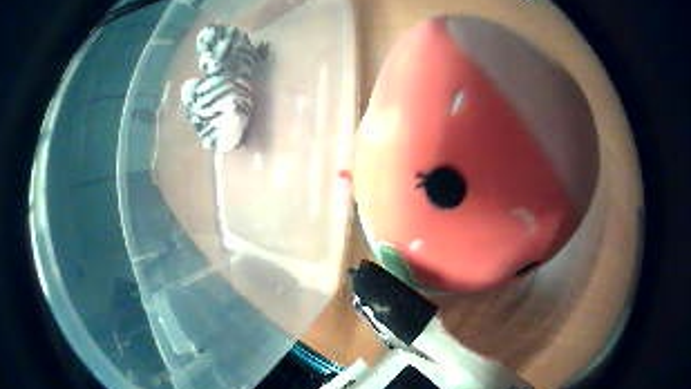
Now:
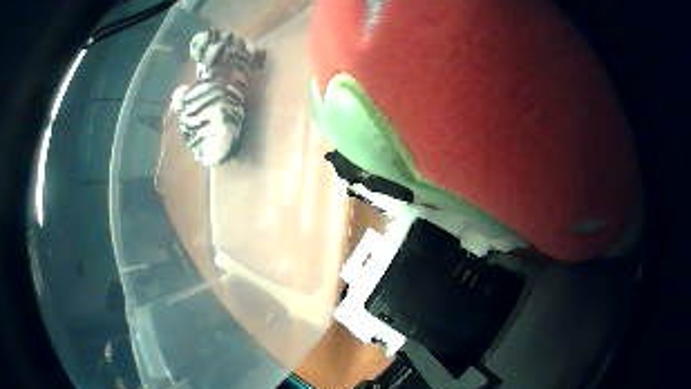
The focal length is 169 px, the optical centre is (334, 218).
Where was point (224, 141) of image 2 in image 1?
[236, 130]
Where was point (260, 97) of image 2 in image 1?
[264, 87]
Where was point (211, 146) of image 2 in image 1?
[224, 135]
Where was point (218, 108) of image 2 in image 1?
[229, 100]
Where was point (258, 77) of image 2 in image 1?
[261, 68]
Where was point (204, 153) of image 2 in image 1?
[217, 141]
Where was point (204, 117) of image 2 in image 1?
[217, 108]
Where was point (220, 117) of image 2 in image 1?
[232, 108]
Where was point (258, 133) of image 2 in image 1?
[264, 120]
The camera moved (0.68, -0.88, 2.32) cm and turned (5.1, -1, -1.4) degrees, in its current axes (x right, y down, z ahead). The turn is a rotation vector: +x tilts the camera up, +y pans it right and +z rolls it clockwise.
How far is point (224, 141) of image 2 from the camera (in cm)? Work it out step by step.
Same point in image 1: (236, 130)
Lens distortion: too large to triangulate
Depth ~ 13.3 cm
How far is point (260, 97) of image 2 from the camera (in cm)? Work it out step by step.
Same point in image 1: (264, 87)
Lens distortion: too large to triangulate
Depth ~ 16.3 cm
